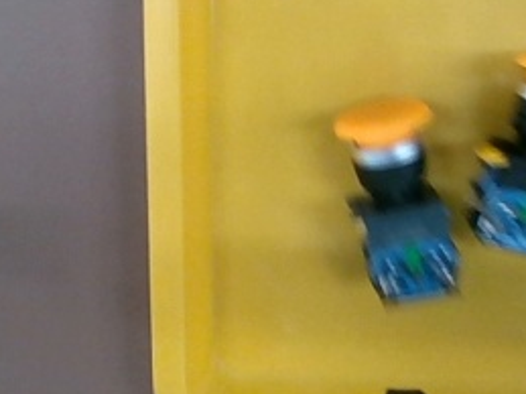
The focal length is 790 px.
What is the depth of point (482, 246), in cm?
34.6
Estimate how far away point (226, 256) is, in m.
0.356
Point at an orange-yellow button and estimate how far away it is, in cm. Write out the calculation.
Location: (382, 122)
Edge pixels: (336, 122), (429, 122)
Size in the image = 429 − 336 = 93 px
Actual size ≈ 3.7 cm
Depth = focal length × actual size / size in the image = 790 × 3.7 / 93 = 31.4 cm
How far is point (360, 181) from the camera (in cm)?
32.3
